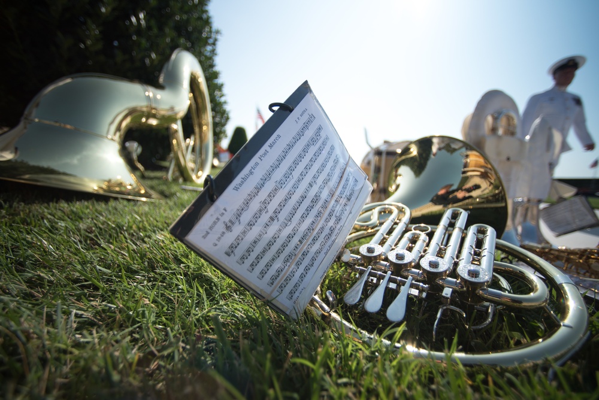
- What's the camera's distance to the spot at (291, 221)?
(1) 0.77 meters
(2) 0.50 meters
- 1
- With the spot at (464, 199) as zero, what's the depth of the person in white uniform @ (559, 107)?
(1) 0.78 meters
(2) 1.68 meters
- 2
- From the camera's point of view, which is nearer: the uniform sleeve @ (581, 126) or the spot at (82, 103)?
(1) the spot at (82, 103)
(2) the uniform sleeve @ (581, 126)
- 1
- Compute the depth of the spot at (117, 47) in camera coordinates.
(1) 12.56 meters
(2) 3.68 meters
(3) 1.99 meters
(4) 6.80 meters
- 2
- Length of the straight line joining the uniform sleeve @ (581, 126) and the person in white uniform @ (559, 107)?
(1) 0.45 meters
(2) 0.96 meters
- 1
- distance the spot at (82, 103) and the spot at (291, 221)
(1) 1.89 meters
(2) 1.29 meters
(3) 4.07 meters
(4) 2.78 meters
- 1
